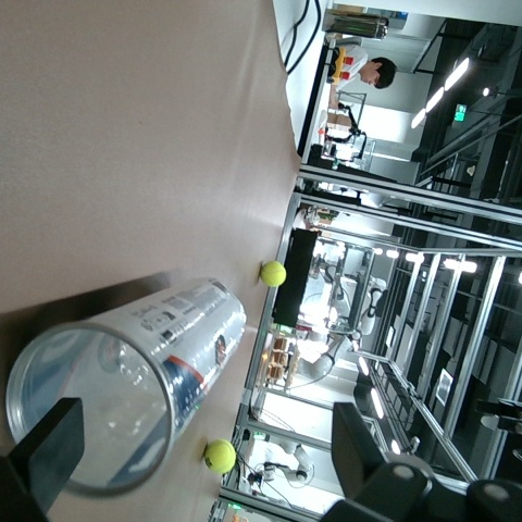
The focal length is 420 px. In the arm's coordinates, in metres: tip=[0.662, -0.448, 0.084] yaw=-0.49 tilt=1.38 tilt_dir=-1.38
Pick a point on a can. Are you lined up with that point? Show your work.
Can: at (164, 342)
Where the gripper would land, going straight down: (20, 368)
Error right in the image ~ 0.031 m
Error up in the image ~ -0.007 m (measured parallel to the ground, though from here the point appears above the landing spot)
Image right, in the arm's axes = (cos(yaw), sin(yaw)) = (cos(-0.49), sin(-0.49)) = (0.882, -0.471)
Image up, in the arm's axes = (-sin(yaw), cos(yaw)) = (0.471, 0.882)
Move = error right * image right + error up * image up = 0.031 * (0.882, -0.471) + (-0.007) * (0.471, 0.882) = (0.024, -0.021) m
Goal = tip + move = (0.662, -0.448) + (0.024, -0.021) = (0.686, -0.469) m
Length of the move = sqrt(0.024**2 + (-0.021)**2) = 0.032 m
Lined up (within 0.02 m)? 0.032 >= 0.02, so no
